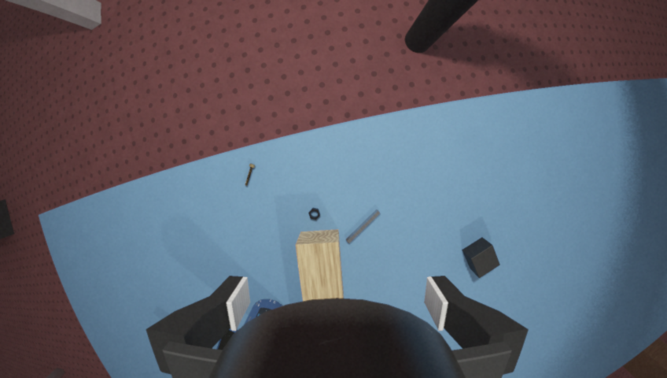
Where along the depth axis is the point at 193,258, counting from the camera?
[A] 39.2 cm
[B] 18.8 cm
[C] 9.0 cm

A

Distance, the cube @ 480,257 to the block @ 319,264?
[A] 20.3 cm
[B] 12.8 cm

A

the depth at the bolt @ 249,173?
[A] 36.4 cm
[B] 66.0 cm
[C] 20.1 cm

A

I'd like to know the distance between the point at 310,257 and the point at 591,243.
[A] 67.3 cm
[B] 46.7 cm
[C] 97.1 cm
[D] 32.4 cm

B

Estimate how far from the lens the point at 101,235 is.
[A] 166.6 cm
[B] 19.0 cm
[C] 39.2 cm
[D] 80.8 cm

C

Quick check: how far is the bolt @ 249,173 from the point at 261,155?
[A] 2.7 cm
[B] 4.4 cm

A

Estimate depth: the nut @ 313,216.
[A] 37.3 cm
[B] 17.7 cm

A

